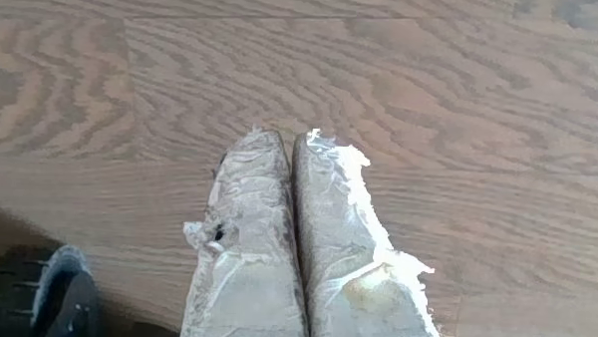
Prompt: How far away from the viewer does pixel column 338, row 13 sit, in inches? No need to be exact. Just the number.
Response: 20

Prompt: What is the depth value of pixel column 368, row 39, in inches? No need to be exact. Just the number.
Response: 20

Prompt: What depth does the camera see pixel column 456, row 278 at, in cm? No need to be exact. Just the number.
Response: 61

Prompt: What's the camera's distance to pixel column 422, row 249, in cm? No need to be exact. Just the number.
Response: 60

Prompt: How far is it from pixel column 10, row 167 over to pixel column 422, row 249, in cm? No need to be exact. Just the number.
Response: 39

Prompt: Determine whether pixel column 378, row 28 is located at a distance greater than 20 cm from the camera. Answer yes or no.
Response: Yes.

